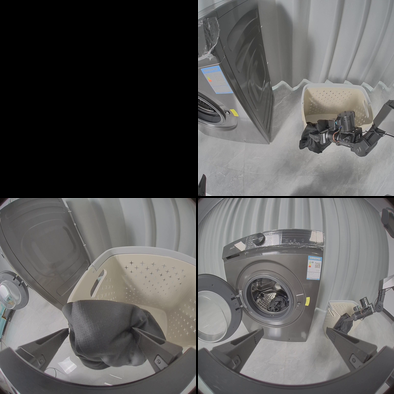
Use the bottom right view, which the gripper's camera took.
The surface at (315, 336) has a depth from the camera of 25.7 in.
The surface at (260, 276) sits 12.1 in from the camera.
In this photo, of the surface at (310, 354) and the surface at (328, 276), the more distant one is the surface at (328, 276).
